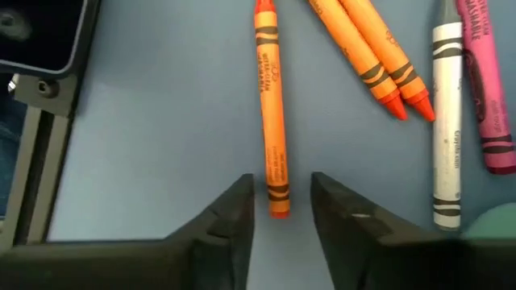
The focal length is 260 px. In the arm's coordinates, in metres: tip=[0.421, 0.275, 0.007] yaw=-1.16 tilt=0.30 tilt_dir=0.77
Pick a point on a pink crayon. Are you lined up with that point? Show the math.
Pink crayon: pixel (497, 128)
Going straight down, the gripper lands at: (283, 189)
Offset right in the image ≈ 0.078 m
Offset up in the image ≈ 0.026 m
Image right, in the arm's axes = (cos(yaw), sin(yaw)) = (cos(-1.16), sin(-1.16)) = (0.399, -0.917)
Image up, in the arm's axes = (-sin(yaw), cos(yaw)) = (0.917, 0.399)
Move = offset right * image right + offset up * image up = 0.078 * (0.399, -0.917) + 0.026 * (0.917, 0.399) = (0.055, -0.061) m
Goal = tip + move = (0.421, 0.275) + (0.055, -0.061) = (0.476, 0.214) m
Distance to move = sqrt(0.055^2 + (-0.061)^2) = 0.082 m
Lined up (within 0.02 m)? 0.082 >= 0.02, so no
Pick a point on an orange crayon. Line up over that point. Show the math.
Orange crayon: pixel (343, 31)
Going straight down, the gripper lands at: (283, 189)
Offset right in the image ≈ 0.020 m
Offset up in the image ≈ 0.061 m
Image right, in the arm's axes = (cos(yaw), sin(yaw)) = (cos(-1.16), sin(-1.16)) = (0.399, -0.917)
Image up, in the arm's axes = (-sin(yaw), cos(yaw)) = (0.917, 0.399)
Move = offset right * image right + offset up * image up = 0.020 * (0.399, -0.917) + 0.061 * (0.917, 0.399) = (0.064, 0.006) m
Goal = tip + move = (0.421, 0.275) + (0.064, 0.006) = (0.485, 0.281) m
Distance to move = sqrt(0.064^2 + 0.006^2) = 0.064 m
Lined up to begin with (within 0.02 m)? 0.064 >= 0.02, so no
